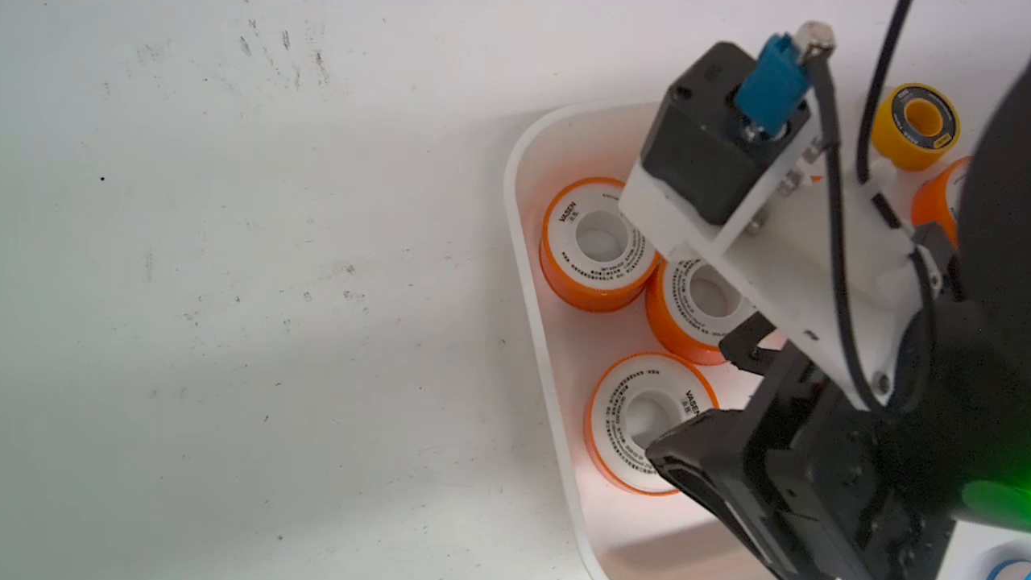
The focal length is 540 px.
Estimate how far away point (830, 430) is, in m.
0.148
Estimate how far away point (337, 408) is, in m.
0.293
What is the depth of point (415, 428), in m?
0.295
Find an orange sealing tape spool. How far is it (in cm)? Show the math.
Pixel: (655, 392)
Edge pixels: (612, 482), (677, 358)
Size in the image = sqrt((677 - 612)**2 + (482 - 358)**2) = 140 px
Physical size ~ 7.0 cm
Distance from the camera = focal length * physical size / size in the image = 540 * 7.0 / 140 = 27.0 cm
